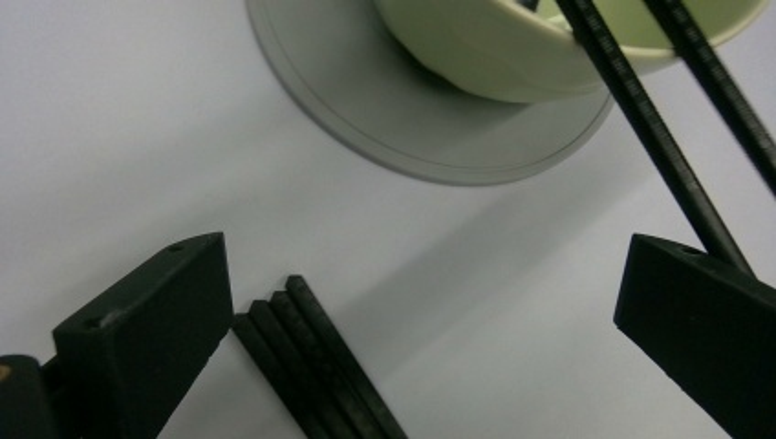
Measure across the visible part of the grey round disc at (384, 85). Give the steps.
True size ~ 12.2 cm
Endpoints: (259, 38), (566, 155)
Size in pixels = sqrt((566 - 259)**2 + (155 - 38)**2) = 329 px
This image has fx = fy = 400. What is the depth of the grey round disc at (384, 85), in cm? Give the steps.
Depth = focal length * true size / size in pixels = 400 * 12.2 / 329 = 14.8 cm
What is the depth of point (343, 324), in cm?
12.8
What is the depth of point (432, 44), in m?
0.109
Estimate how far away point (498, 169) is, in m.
0.147
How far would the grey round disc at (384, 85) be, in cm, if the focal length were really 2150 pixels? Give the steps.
Depth = focal length * true size / size in pixels = 2150 * 12.2 / 329 = 79.7 cm
